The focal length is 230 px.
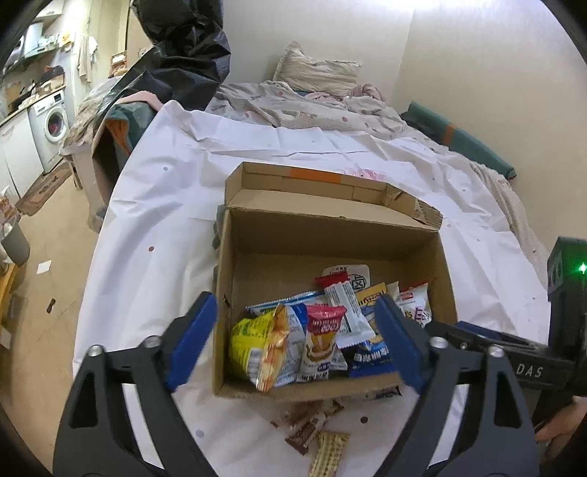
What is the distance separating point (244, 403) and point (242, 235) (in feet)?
0.68

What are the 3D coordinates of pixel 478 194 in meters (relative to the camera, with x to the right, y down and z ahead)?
(0.652, -0.145, 0.593)

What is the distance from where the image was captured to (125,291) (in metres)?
0.26

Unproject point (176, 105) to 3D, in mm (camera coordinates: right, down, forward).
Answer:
(-298, -328, 446)

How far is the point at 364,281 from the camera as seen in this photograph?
31.4 centimetres

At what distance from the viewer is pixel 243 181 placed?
0.39 meters

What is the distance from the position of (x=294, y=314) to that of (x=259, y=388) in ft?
0.34

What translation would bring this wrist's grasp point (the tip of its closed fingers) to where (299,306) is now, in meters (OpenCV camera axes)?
(0.007, 0.050, 0.130)

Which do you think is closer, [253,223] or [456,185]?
[253,223]

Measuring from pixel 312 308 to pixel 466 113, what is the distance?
152.7 cm

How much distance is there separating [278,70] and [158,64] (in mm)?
930

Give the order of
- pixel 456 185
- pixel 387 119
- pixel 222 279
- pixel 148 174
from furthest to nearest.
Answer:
pixel 387 119 > pixel 456 185 > pixel 148 174 > pixel 222 279

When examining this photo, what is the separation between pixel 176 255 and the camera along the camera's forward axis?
0.33 m

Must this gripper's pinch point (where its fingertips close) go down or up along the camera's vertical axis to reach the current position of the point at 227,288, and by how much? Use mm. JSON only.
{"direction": "down", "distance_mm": 25}

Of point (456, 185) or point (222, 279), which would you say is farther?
point (456, 185)

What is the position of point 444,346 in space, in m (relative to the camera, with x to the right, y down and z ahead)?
(0.058, 0.043, 0.065)

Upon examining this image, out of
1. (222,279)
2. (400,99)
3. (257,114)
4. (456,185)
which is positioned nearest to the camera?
(222,279)

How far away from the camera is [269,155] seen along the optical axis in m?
0.59

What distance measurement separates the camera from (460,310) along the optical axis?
1.078 feet

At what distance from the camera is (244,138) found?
62.3cm

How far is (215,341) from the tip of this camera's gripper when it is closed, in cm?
9.0

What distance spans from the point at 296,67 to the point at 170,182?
1270 mm

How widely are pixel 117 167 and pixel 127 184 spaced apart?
0.490 ft

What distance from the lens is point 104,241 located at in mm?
270

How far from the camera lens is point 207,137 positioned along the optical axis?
1.738ft

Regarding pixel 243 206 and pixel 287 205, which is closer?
pixel 243 206

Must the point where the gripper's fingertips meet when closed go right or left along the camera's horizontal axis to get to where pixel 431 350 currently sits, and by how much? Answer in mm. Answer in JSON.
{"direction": "right", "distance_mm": 52}
